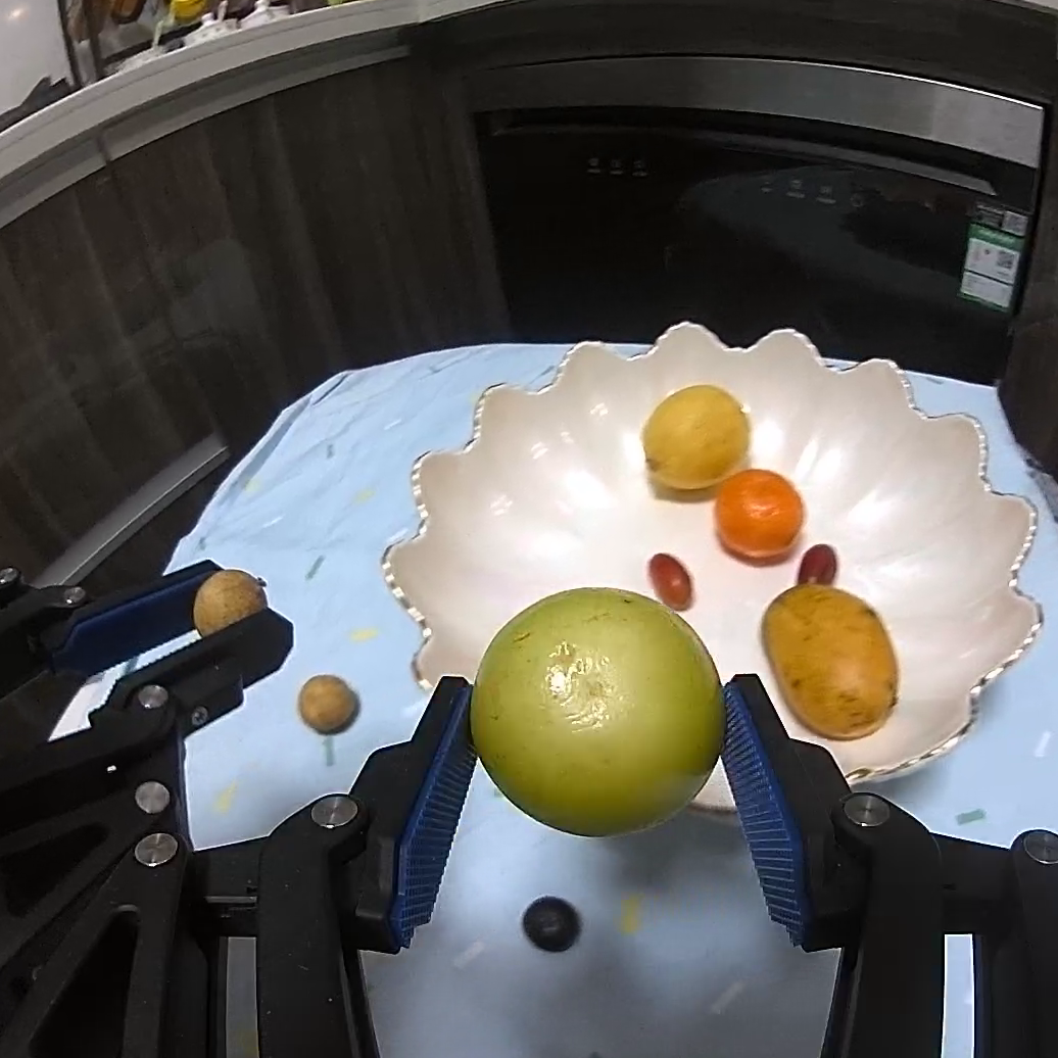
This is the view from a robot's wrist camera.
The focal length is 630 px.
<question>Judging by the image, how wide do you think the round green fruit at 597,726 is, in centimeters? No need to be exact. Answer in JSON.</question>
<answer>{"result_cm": 4}</answer>
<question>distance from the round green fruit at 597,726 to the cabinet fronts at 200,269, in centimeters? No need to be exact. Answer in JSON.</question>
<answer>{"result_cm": 60}</answer>
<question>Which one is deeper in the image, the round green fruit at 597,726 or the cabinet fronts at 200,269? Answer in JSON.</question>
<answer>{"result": "cabinet fronts"}</answer>
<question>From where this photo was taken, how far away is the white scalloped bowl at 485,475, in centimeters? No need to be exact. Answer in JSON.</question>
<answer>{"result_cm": 32}</answer>
